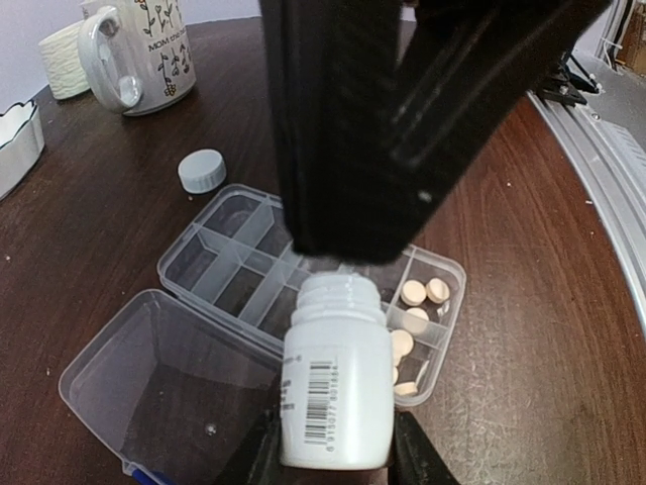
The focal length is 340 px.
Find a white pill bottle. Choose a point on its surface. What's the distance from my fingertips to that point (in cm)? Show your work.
Where the fingertips would meet: at (336, 429), depth: about 9.3 cm
White pill bottle: at (337, 401), depth: about 7.6 cm
Forward = object depth - fingertip depth = 7.6 - 9.3 = -1.7 cm
Right of the fingertips: about 0.0 cm
Down from the fingertips: about -1.7 cm
Distance = sqrt(forward^2 + right^2 + down^2) = sqrt((-1.7)^2 + 0.0^2 + (-1.7)^2) = 2.4 cm
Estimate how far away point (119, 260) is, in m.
0.166
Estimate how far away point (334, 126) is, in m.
0.037
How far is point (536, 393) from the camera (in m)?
0.121
